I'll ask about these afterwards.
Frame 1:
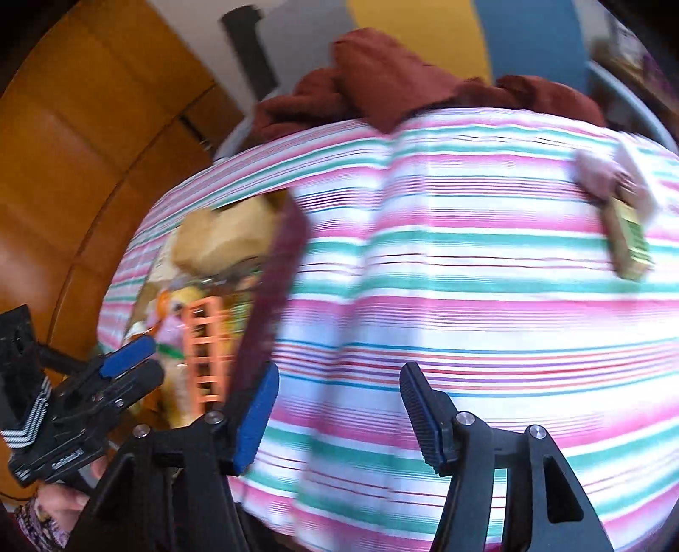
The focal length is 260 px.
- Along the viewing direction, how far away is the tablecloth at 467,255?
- About 0.190 m.
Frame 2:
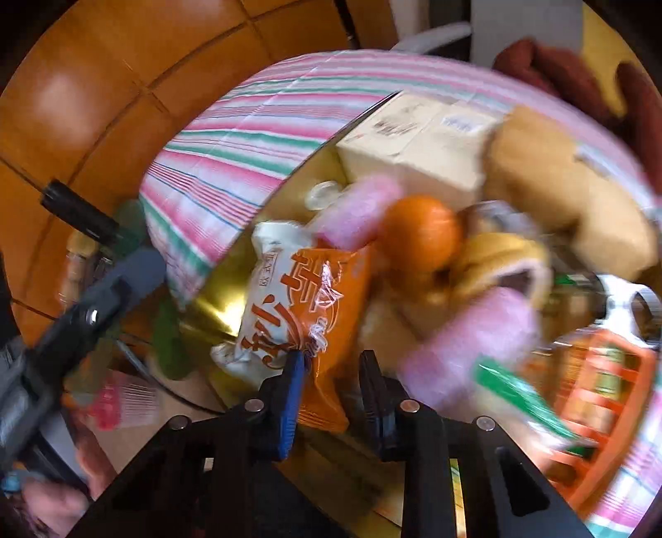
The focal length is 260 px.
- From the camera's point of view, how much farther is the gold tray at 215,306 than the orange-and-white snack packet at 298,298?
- About 0.038 m.
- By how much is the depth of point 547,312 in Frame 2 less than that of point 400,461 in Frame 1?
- 0.026 m.
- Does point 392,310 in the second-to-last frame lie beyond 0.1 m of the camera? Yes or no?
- Yes.
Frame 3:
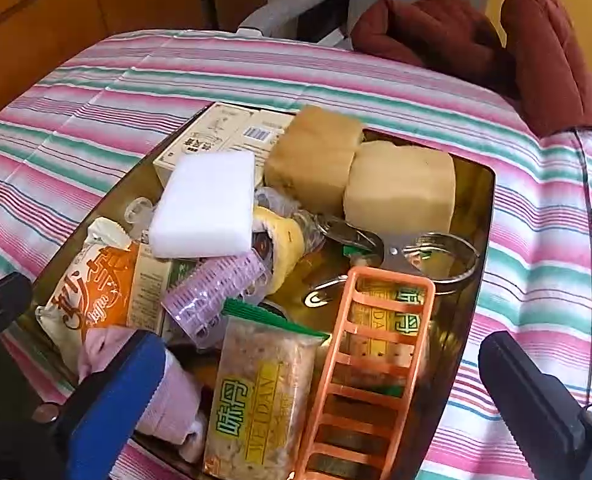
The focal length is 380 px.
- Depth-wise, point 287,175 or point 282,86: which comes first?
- Point 287,175.
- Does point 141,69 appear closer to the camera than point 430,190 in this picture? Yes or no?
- No.
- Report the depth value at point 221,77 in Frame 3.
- About 0.493 m.
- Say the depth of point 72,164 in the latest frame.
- About 0.411 m.
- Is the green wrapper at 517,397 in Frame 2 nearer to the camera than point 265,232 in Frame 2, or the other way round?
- The green wrapper at 517,397 in Frame 2.
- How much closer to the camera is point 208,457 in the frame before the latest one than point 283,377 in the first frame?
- 0.148 m.
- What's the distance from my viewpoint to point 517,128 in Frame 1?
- About 0.222 m.
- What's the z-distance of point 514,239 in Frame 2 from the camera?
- About 0.095 m.
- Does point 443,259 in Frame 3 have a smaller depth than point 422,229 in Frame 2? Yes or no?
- No.
